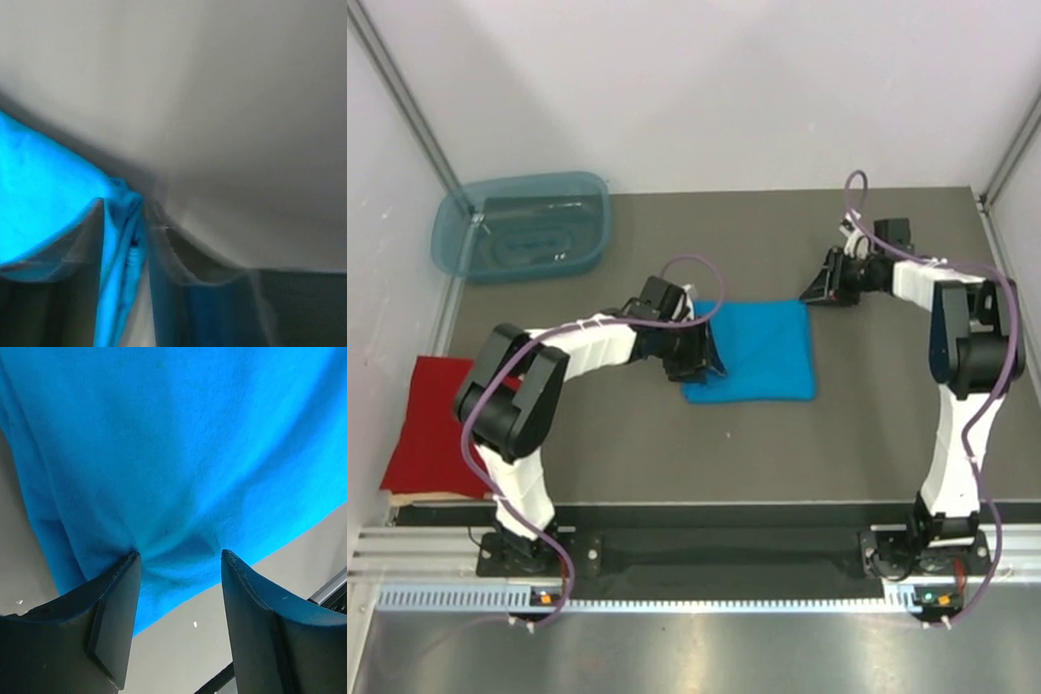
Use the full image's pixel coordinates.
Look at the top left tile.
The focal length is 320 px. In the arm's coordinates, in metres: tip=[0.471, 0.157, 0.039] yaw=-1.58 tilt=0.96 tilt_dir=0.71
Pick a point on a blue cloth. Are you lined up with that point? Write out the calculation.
Blue cloth: at (18, 174)
Going straight down, the gripper lands at: (124, 203)
Offset right in the picture ≈ -0.087 m
Offset up in the picture ≈ -0.001 m
Picture right, in the arm's axes = (cos(yaw), sin(yaw)) = (cos(-1.58), sin(-1.58)) = (-0.009, -1.000)
Picture up, in the arm's axes = (-sin(yaw), cos(yaw)) = (1.000, -0.009)
Move = offset right × picture right + offset up × picture up = -0.087 × (-0.009, -1.000) + (-0.001) × (1.000, -0.009) = (0.000, 0.087) m
New position = tip + move = (0.471, 0.157) + (0.000, 0.087) = (0.471, 0.244) m
Distance to move = √(0.000² + 0.087²) = 0.087 m
Lined up (within 0.02 m)? 0.087 ≥ 0.02, so no
